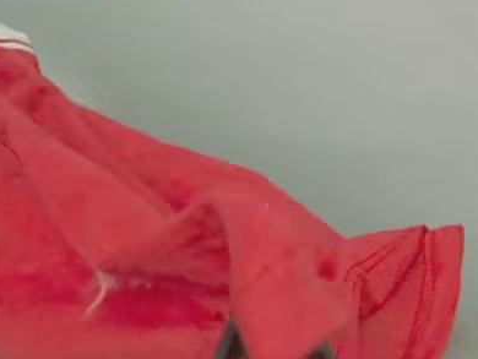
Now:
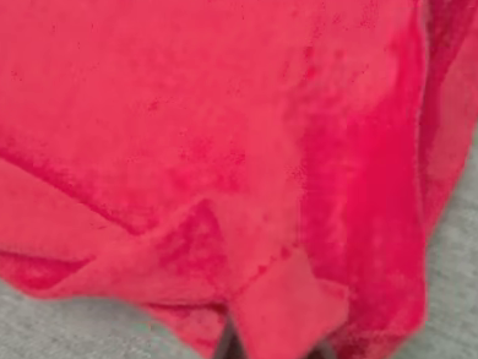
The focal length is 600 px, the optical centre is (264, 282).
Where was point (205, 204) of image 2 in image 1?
moved
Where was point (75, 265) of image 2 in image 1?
moved
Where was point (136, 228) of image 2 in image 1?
moved
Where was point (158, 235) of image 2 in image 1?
moved
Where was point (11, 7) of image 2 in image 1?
out of view
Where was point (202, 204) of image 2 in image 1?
moved
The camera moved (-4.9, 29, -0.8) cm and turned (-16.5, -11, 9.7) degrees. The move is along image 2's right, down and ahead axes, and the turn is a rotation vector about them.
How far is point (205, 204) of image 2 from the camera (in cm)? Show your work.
Same point in image 1: it moved, so can't triangulate
Estimated depth ≈ 12.2 cm
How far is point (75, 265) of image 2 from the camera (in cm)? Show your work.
Same point in image 1: it moved, so can't triangulate
Estimated depth ≈ 13.1 cm
